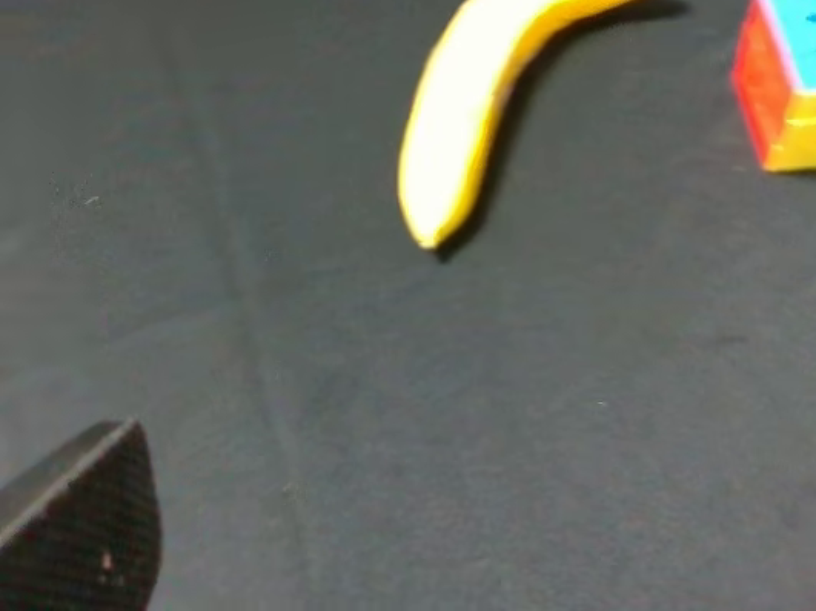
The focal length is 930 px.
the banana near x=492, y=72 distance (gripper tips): 30 cm.
